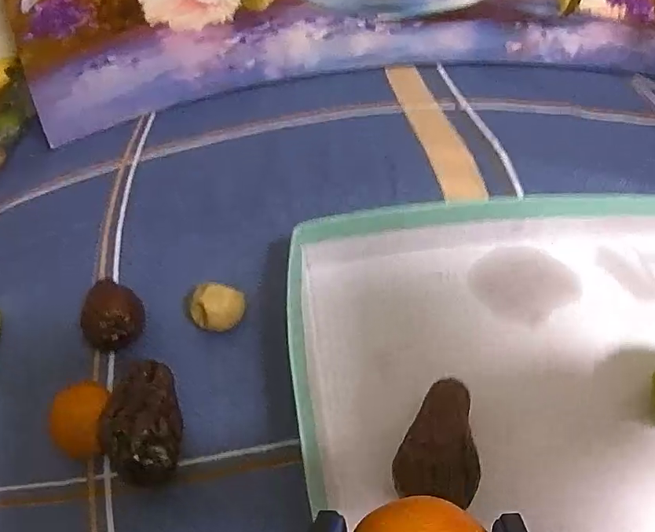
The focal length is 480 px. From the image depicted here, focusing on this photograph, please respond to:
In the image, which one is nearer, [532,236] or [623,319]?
[623,319]

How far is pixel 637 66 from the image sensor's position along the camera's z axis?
1.246ft

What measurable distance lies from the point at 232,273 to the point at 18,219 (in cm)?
20.7

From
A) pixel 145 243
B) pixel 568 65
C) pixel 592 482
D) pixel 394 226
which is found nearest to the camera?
pixel 592 482

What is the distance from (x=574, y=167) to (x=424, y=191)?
10.8 cm

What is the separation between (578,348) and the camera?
20.6 cm

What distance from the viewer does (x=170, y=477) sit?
189 mm

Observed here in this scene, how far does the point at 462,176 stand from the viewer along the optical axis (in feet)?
0.906

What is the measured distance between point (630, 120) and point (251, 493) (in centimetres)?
38.5

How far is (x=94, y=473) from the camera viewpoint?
19.4cm

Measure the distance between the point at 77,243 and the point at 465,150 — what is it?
9.90 inches

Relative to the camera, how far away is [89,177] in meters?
0.331

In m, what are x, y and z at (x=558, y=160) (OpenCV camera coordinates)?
(0.146, -0.077, 0.288)

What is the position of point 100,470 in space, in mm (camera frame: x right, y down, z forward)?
(-110, 86, 194)

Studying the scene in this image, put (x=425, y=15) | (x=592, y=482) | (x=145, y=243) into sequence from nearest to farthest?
(x=592, y=482) → (x=145, y=243) → (x=425, y=15)

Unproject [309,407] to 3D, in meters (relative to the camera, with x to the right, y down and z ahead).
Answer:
(-0.007, 0.054, 0.181)

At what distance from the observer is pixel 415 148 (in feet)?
0.975

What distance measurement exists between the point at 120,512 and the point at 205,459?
0.159 feet

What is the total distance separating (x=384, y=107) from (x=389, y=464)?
0.824 ft

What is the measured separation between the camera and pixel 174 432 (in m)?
0.183

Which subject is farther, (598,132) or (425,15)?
(425,15)

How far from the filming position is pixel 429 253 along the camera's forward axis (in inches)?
9.69

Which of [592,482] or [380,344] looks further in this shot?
[380,344]
